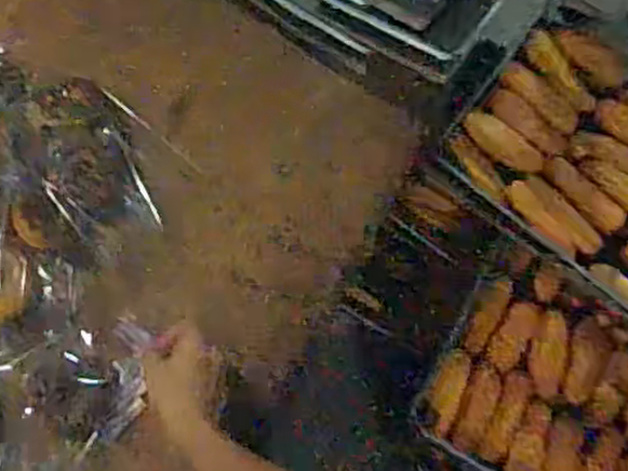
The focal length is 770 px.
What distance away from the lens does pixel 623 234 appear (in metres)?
1.122

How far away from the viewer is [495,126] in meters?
1.114

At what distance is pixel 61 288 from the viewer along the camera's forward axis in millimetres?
835

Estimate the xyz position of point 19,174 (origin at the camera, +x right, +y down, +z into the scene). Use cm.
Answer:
(-33.1, -6.8, 82.0)

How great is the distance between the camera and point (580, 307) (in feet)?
3.554

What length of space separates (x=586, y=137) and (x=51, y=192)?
2.495 feet

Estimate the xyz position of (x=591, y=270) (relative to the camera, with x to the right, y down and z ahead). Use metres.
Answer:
(0.348, 0.042, 1.058)

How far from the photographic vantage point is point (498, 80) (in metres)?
1.113

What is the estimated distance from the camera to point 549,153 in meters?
1.110

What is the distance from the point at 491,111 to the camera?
111.3 centimetres

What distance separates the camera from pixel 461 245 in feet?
3.410

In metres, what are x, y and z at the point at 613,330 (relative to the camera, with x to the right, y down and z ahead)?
(0.376, 0.118, 1.070)

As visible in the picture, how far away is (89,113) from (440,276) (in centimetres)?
49.9

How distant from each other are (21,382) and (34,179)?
0.737 feet

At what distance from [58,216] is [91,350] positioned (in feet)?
0.506

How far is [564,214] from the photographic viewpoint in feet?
3.653

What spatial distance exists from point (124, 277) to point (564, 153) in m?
0.624
